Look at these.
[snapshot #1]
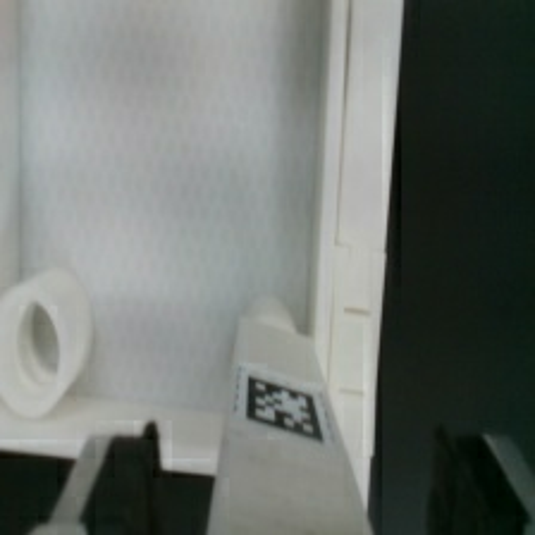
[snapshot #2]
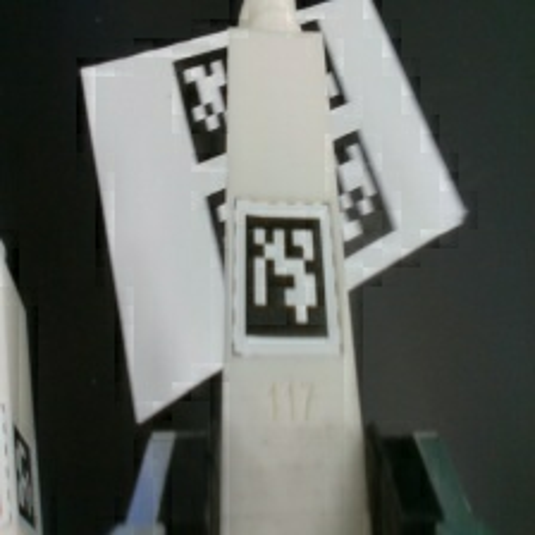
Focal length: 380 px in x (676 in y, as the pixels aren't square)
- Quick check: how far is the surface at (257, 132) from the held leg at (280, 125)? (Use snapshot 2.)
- 7 mm
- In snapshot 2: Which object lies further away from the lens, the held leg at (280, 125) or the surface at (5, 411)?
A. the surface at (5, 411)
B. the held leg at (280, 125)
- A
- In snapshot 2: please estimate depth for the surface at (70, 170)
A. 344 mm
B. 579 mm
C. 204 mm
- C
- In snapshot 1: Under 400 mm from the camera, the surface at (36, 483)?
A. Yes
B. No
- A
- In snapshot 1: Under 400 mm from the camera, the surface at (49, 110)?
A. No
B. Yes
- B
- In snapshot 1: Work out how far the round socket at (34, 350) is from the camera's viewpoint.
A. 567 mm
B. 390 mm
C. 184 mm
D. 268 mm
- C
